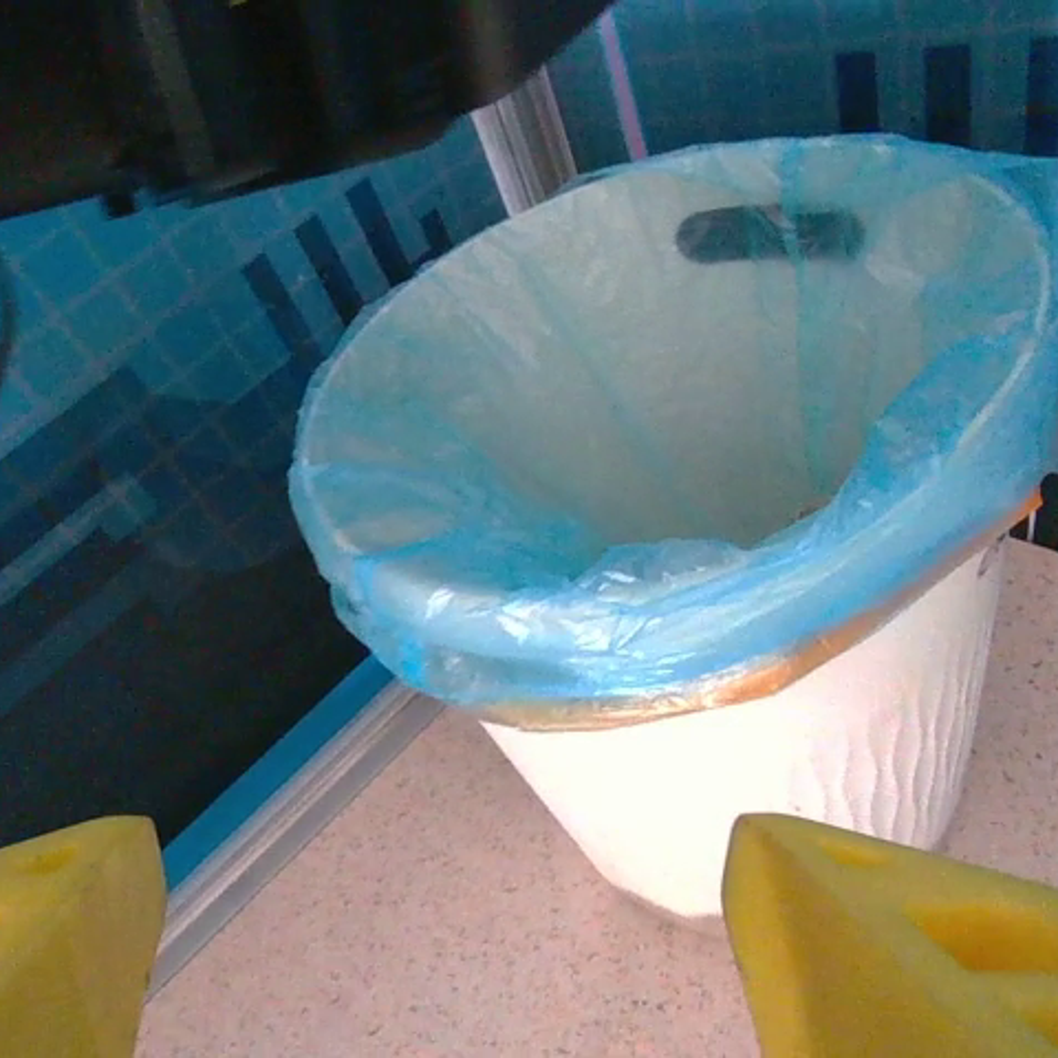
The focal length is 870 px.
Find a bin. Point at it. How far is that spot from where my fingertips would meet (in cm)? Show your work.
Where the fingertips would meet: pixel (441, 858), depth: about 9.3 cm
Bin: pixel (657, 483), depth: about 46.2 cm
Forward = object depth - fingertip depth = 46.2 - 9.3 = 36.9 cm
Right of the fingertips: about 12.1 cm
Down from the fingertips: about -6.4 cm
Straight-line distance = sqrt(forward^2 + right^2 + down^2) = sqrt(36.9^2 + 12.1^2 + (-6.4)^2) = 39.4 cm
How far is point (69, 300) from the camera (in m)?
0.471
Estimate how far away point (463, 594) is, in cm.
24.6
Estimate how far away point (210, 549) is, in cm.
57.7
